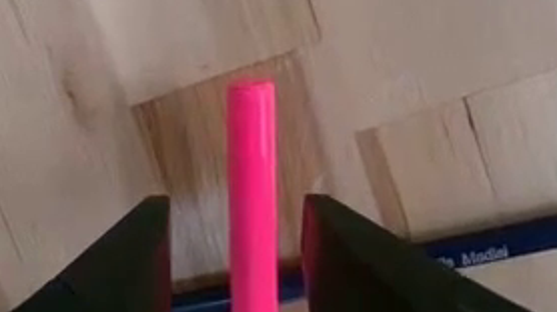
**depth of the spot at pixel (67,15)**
5.3 inches

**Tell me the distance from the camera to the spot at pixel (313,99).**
5.6 inches

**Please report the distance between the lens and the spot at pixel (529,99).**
5.7 inches

